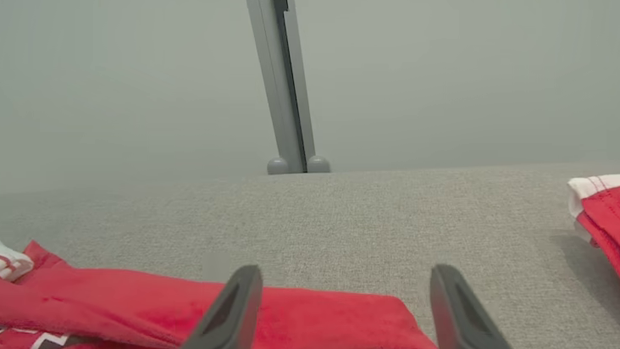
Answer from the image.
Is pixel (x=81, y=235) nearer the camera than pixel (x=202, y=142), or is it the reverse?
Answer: pixel (x=81, y=235)
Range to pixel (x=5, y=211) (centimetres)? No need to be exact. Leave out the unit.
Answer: 43
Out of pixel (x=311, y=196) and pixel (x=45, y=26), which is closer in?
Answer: pixel (x=311, y=196)
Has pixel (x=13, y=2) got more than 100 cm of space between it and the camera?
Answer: No
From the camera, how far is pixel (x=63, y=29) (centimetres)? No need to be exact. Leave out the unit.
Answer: 72
